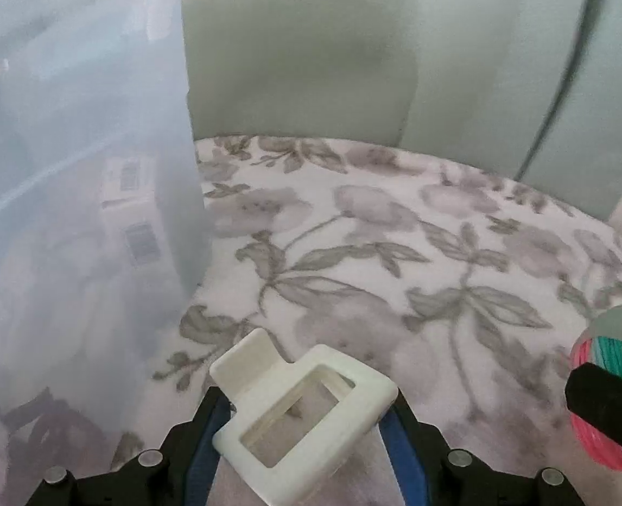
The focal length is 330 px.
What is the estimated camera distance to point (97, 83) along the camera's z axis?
8.1cm

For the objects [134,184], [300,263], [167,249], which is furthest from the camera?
[300,263]

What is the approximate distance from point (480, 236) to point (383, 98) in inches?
5.10

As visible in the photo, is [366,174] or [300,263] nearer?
[300,263]

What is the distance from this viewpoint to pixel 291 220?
8.25 inches

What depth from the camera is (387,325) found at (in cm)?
15.5

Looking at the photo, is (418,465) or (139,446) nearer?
(418,465)

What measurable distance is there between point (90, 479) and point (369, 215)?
20.0 cm

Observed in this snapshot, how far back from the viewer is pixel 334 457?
0.258 feet

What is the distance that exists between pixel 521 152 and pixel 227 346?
264 millimetres

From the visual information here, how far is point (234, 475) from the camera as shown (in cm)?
10.3

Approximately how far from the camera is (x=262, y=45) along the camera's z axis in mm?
227

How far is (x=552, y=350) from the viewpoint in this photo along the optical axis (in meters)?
0.14

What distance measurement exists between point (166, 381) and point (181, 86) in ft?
0.43

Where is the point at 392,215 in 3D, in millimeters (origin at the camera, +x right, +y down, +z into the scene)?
(53, -26, 216)

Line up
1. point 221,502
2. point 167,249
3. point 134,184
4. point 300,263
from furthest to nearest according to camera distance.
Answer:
point 300,263, point 167,249, point 134,184, point 221,502

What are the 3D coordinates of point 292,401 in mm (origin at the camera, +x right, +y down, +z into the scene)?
(-6, 50, 106)

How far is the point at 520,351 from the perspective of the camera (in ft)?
0.47

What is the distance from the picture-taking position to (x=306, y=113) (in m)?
0.27

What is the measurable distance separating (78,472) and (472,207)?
28.6cm

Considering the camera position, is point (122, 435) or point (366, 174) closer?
point (122, 435)

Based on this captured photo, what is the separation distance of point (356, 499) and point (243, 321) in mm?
95

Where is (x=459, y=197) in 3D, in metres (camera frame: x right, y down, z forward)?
(0.112, -0.045, 0.235)
